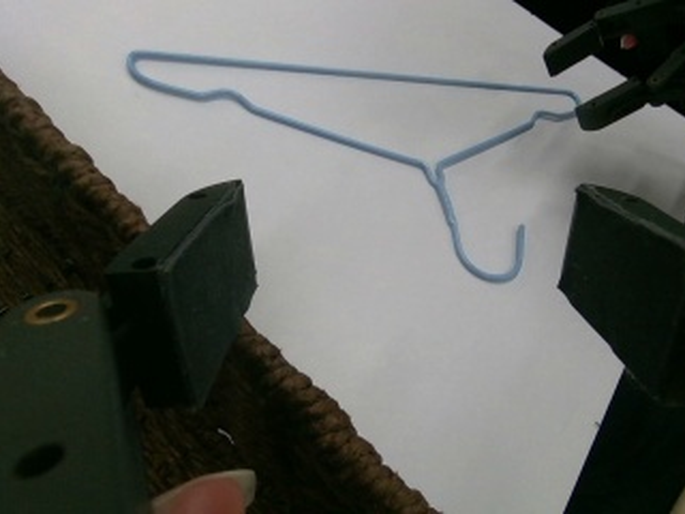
Q: Which is at less depth: point (349, 476) or point (118, 76)?
A: Point (349, 476)
Q: Which object lies further away from the lens, point (377, 24) or point (84, 95)?
A: Point (377, 24)
Q: From this vantage point, how far off is point (418, 285)?
A: 281 mm
Q: Looking at this photo, what's the depth of point (294, 296)?
A: 258 mm
Q: If I'm looking through this camera, how far away is point (236, 416)?
A: 162 mm
Q: how far between point (349, 476) and point (118, 76)
A: 307 mm
Q: how far is point (236, 416) from point (418, 285) in real life
A: 150 mm
Q: Straight-line distance, point (84, 95) to point (377, 24)?
A: 257 mm
